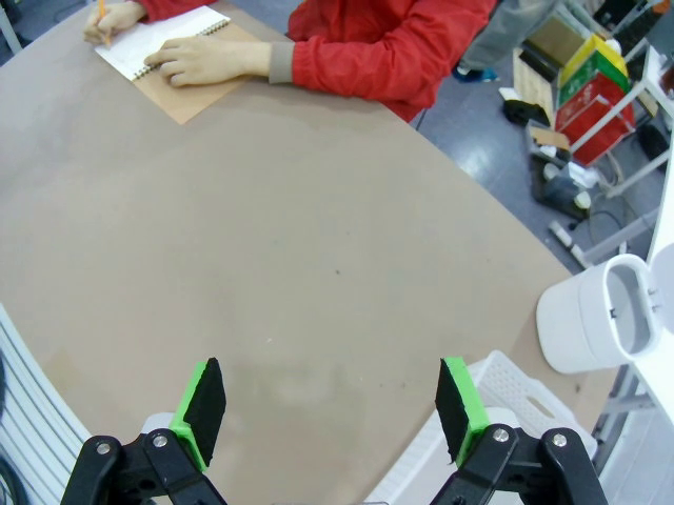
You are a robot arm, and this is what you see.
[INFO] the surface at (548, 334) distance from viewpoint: 45cm
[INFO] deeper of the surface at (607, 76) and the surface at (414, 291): The surface at (607, 76)
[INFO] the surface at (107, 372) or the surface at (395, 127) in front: The surface at (107, 372)
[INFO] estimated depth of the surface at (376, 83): 51cm
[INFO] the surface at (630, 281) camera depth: 41cm
